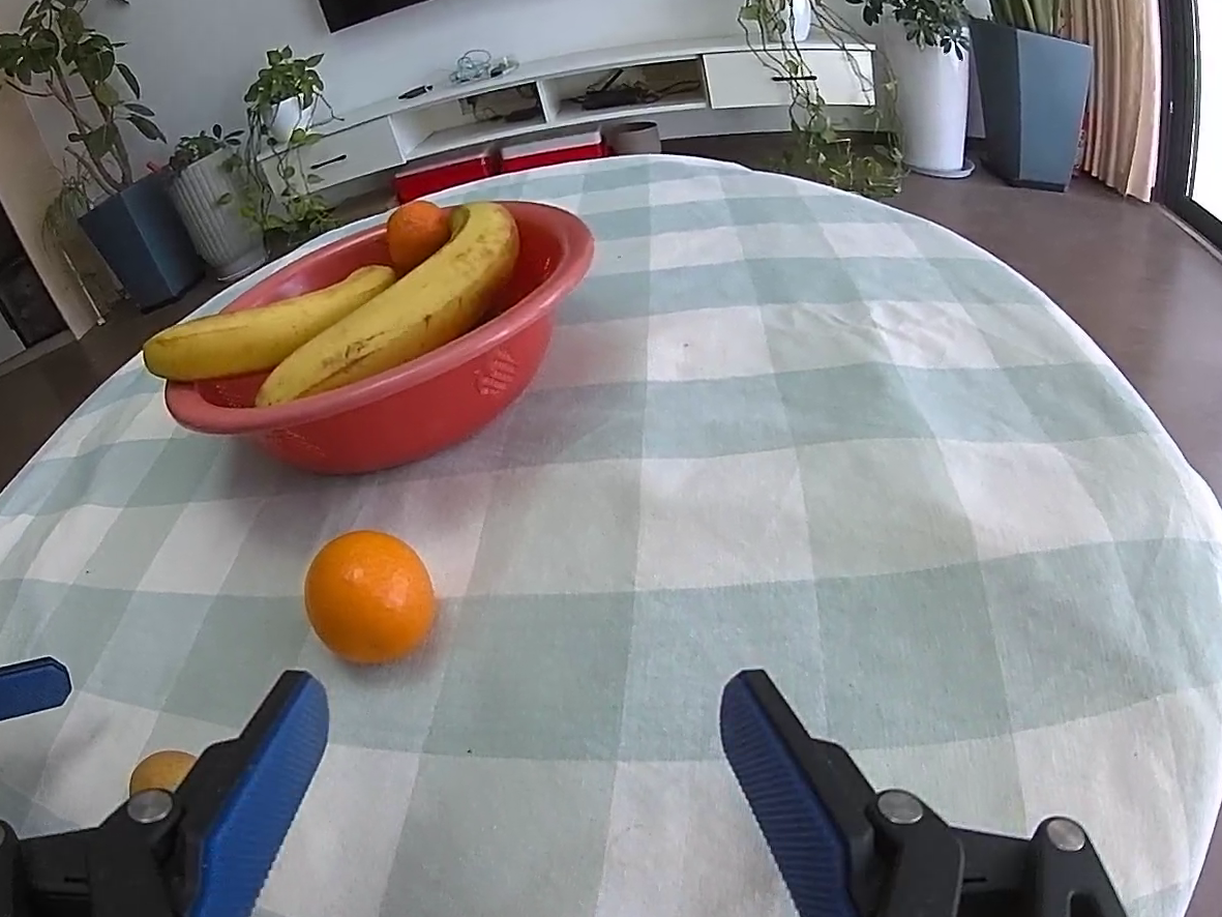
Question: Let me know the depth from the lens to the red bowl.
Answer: 213 millimeters.

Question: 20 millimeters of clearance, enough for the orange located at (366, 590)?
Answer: No.

